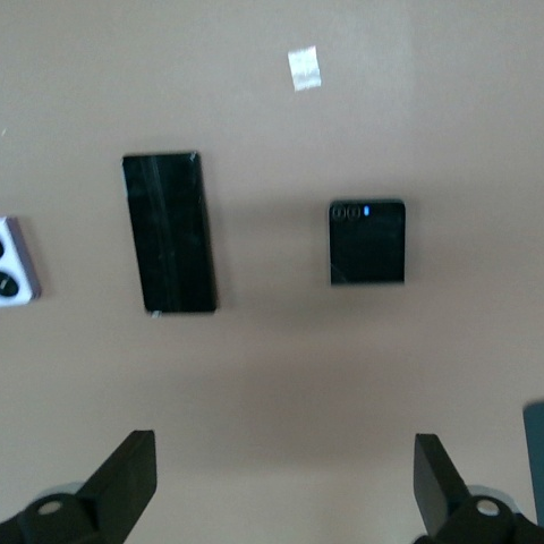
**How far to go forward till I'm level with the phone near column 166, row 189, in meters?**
Roughly 0.248 meters

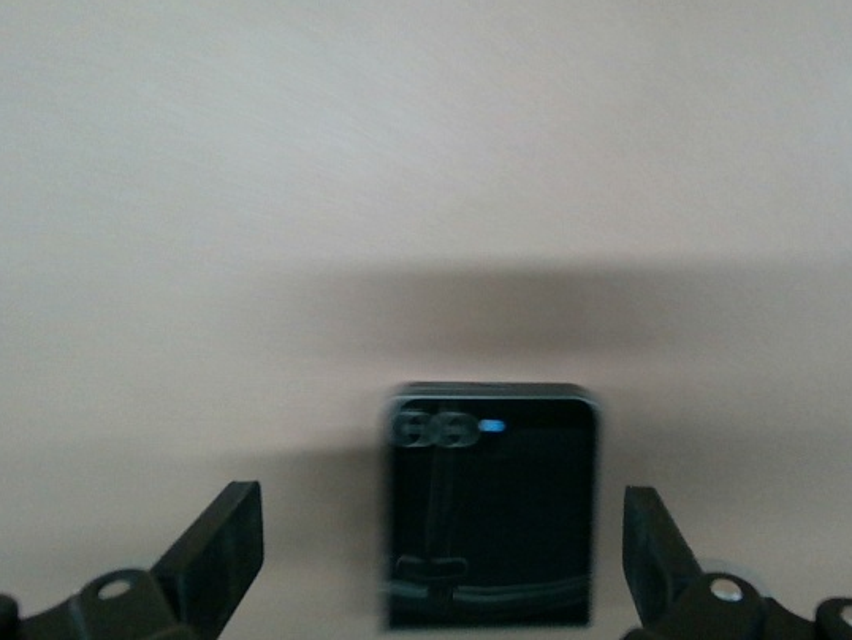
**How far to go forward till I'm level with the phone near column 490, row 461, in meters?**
Roughly 0.030 meters

